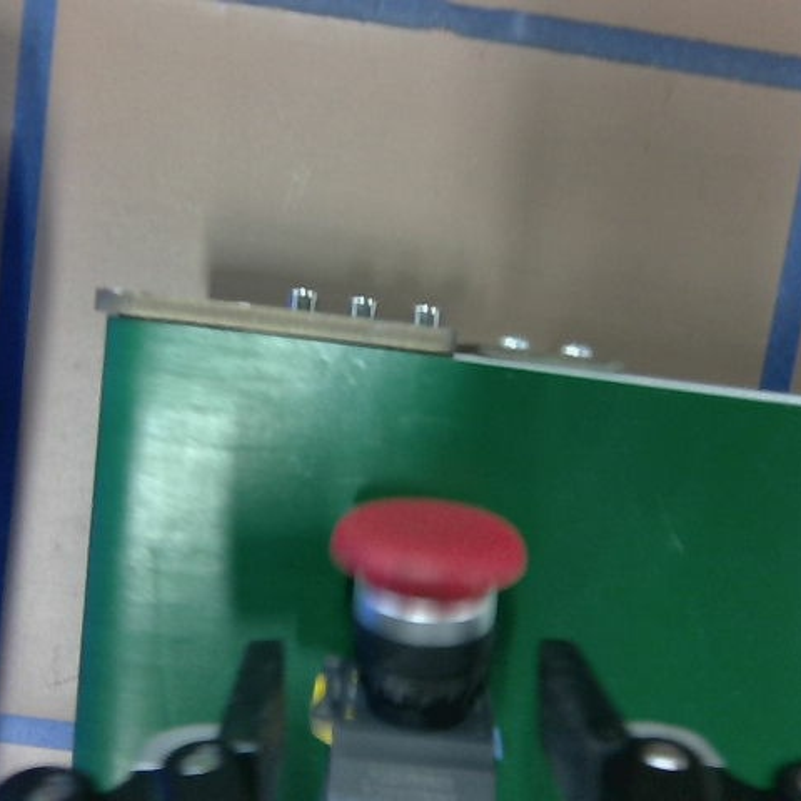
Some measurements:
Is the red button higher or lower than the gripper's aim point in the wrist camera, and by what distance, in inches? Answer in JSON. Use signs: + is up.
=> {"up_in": 1.2}
